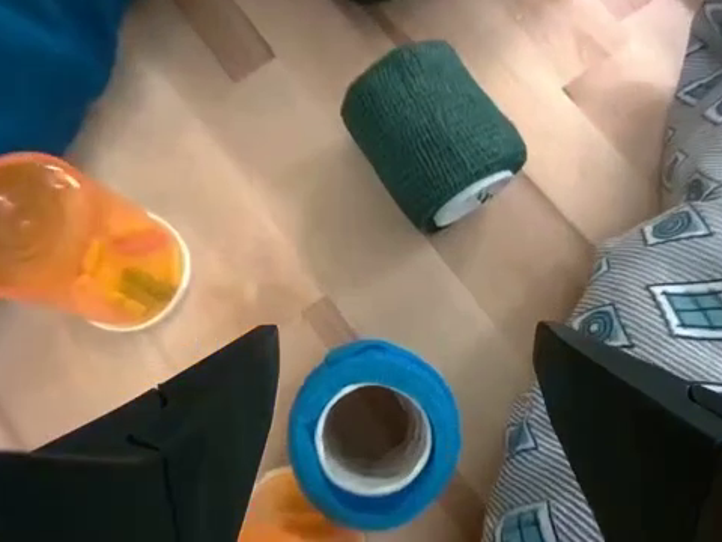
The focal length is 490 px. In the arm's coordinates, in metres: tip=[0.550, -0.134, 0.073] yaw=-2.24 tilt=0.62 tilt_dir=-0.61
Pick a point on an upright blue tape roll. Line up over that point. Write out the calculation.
Upright blue tape roll: at (373, 434)
Spot straight below the gripper: (413, 368)
Gap right in the picture ≈ -0.014 m
Gap up in the picture ≈ -0.023 m
Picture right, in the arm's axes = (cos(yaw), sin(yaw)) = (cos(-2.24), sin(-2.24)) = (-0.620, -0.784)
Picture up, in the arm's axes = (-sin(yaw), cos(yaw)) = (0.784, -0.620)
Move = gap right × picture right + gap up × picture up = -0.014 × (-0.620, -0.784) + (-0.023) × (0.784, -0.620) = (-0.009, 0.025) m
Goal = tip + move = (0.550, -0.134) + (-0.009, 0.025) = (0.541, -0.109) m
Length of the move = √((-0.009)² + 0.025²) = 0.027 m
Lined up before the move (within 0.02 m)? 0.027 ≥ 0.02, so no
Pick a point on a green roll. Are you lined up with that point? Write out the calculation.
Green roll: at (432, 133)
Spot straight below the gripper: (413, 368)
Gap right in the picture ≈ 0.006 m
Gap up in the picture ≈ 0.073 m
Picture right, in the arm's axes = (cos(yaw), sin(yaw)) = (cos(-2.24), sin(-2.24)) = (-0.620, -0.784)
Picture up, in the arm's axes = (-sin(yaw), cos(yaw)) = (0.784, -0.620)
Move = gap right × picture right + gap up × picture up = 0.006 × (-0.620, -0.784) + 0.073 × (0.784, -0.620) = (0.054, -0.050) m
Goal = tip + move = (0.550, -0.134) + (0.054, -0.050) = (0.604, -0.184) m
Length of the move = √(0.054² + (-0.050)²) = 0.074 m
Lined up (within 0.02 m)? 0.074 ≥ 0.02, so no
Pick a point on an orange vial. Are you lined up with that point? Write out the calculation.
Orange vial: at (62, 243)
Spot straight below the gripper: (413, 368)
Gap right in the picture ≈ -0.099 m
Gap up in the picture ≈ 0.031 m
Picture right, in the arm's axes = (cos(yaw), sin(yaw)) = (cos(-2.24), sin(-2.24)) = (-0.620, -0.784)
Picture up, in the arm's axes = (-sin(yaw), cos(yaw)) = (0.784, -0.620)
Move = gap right × picture right + gap up × picture up = -0.099 × (-0.620, -0.784) + 0.031 × (0.784, -0.620) = (0.086, 0.058) m
Goal = tip + move = (0.550, -0.134) + (0.086, 0.058) = (0.636, -0.076) m
Length of the move = √(0.086² + 0.058²) = 0.104 m
Lined up (within 0.02 m)? 0.104 ≥ 0.02, so no
